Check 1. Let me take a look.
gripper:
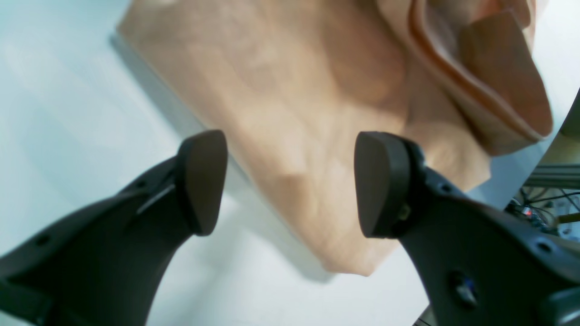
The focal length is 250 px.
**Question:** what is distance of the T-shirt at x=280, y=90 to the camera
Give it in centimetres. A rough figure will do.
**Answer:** 14

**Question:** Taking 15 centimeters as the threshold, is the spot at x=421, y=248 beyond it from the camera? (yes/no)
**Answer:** no

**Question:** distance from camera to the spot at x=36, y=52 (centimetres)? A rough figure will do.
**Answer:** 14

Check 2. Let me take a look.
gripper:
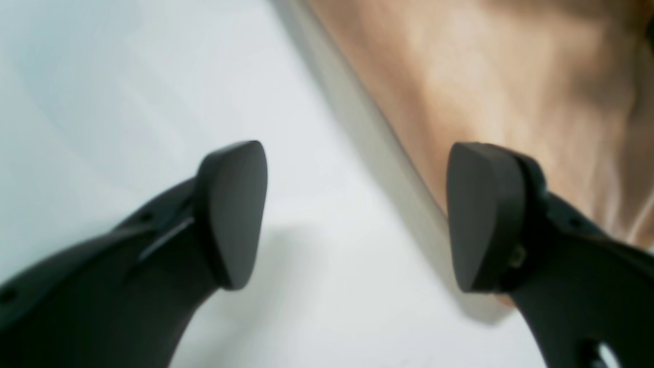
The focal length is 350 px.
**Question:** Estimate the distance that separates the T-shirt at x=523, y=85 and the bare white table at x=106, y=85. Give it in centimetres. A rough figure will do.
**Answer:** 18

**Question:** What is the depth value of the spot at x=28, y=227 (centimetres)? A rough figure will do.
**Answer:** 15

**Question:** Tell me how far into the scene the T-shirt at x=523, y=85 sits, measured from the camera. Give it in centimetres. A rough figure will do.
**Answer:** 15

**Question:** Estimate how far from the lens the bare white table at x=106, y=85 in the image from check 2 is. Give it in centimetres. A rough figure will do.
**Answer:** 16

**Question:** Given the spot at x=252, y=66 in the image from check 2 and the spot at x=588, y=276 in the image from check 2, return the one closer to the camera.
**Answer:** spot at x=588, y=276 in the image from check 2

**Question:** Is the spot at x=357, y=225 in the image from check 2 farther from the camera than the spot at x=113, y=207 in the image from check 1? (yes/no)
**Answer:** yes

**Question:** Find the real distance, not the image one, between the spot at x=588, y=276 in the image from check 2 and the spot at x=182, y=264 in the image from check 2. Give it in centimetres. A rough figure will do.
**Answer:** 8

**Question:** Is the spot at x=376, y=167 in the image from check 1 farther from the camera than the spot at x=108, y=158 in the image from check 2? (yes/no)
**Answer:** no

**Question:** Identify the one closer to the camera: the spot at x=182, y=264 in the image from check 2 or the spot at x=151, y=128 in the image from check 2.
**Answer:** spot at x=182, y=264 in the image from check 2

